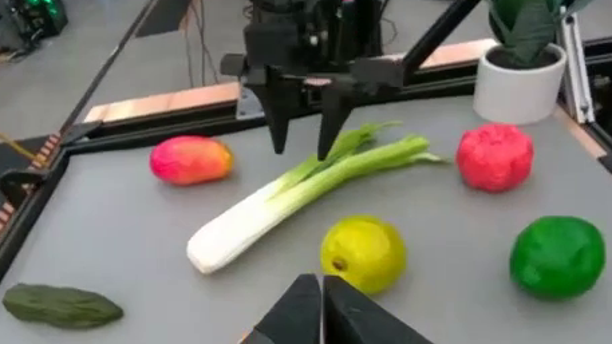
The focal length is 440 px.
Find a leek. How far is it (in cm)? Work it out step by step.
Pixel: (301, 201)
Endpoints: (186, 247), (415, 136)
Size in pixels = sqrt((415 - 186)^2 + (247 - 136)^2) = 254 px
Real size: about 29.4 cm
Depth = focal length * real size / size in pixels = 440 * 29.4 / 254 = 50.9 cm
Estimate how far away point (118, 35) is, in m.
3.815
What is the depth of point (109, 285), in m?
0.474
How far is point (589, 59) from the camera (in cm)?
61.6
